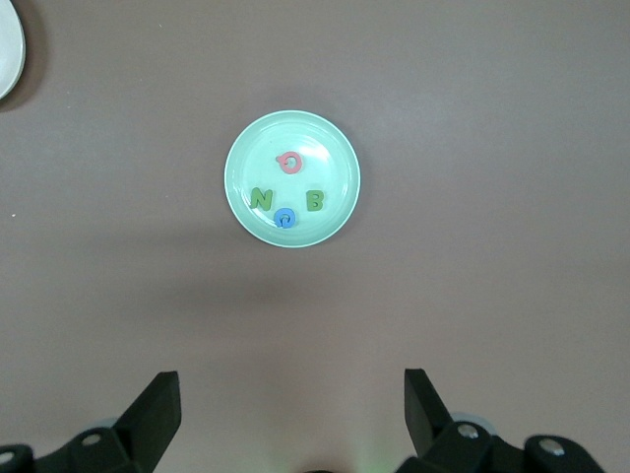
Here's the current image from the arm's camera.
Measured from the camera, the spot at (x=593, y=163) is 56 cm away.
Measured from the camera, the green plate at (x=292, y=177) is 58 cm away.
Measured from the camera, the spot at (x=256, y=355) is 63 cm away.
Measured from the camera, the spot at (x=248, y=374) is 64 cm away.
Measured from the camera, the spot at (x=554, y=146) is 56 cm away.
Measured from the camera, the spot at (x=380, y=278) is 60 cm away.
